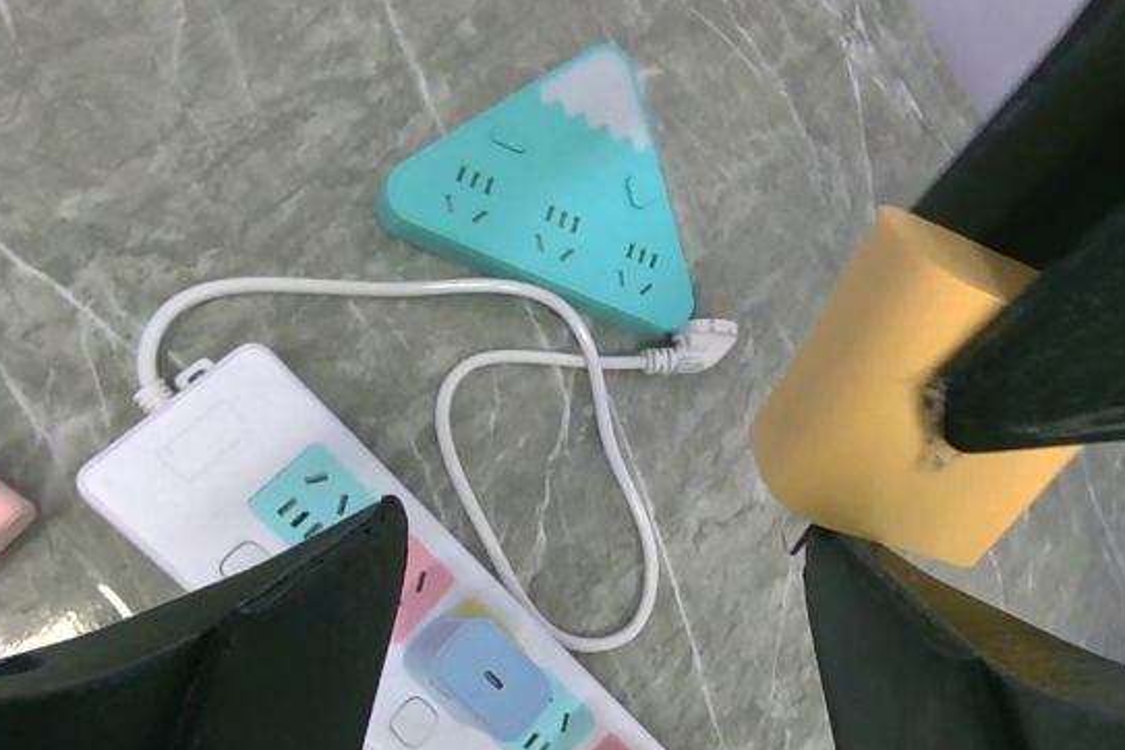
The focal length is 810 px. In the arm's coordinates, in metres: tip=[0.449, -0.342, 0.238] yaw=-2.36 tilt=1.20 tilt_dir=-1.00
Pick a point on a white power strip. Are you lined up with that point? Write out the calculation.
White power strip: at (245, 467)
Where the gripper would land if it went straight down: (371, 588)
Error right in the image: about -0.055 m
Error up in the image: about 0.039 m
Image right, in the arm's axes = (cos(yaw), sin(yaw)) = (cos(-2.36), sin(-2.36)) = (-0.710, -0.704)
Image up, in the arm's axes = (-sin(yaw), cos(yaw)) = (0.704, -0.710)
Move = error right * image right + error up * image up = -0.055 * (-0.710, -0.704) + 0.039 * (0.704, -0.710) = (0.067, 0.011) m
Target = tip + move = (0.449, -0.342) + (0.067, 0.011) = (0.516, -0.331) m
Distance to move = sqrt(0.067^2 + 0.011^2) = 0.068 m
Lined up (within 0.02 m)? 0.068 >= 0.02, so no
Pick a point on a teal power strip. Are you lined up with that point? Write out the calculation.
Teal power strip: at (543, 191)
Where the gripper would land if it went straight down: (371, 588)
Error right in the image: about 0.048 m
Error up in the image: about 0.173 m
Image right, in the arm's axes = (cos(yaw), sin(yaw)) = (cos(-2.36), sin(-2.36)) = (-0.710, -0.704)
Image up, in the arm's axes = (-sin(yaw), cos(yaw)) = (0.704, -0.710)
Move = error right * image right + error up * image up = 0.048 * (-0.710, -0.704) + 0.173 * (0.704, -0.710) = (0.088, -0.157) m
Target = tip + move = (0.449, -0.342) + (0.088, -0.157) = (0.537, -0.499) m
Distance to move = sqrt(0.088^2 + (-0.157)^2) = 0.180 m
Lined up (within 0.02 m)? 0.180 >= 0.02, so no
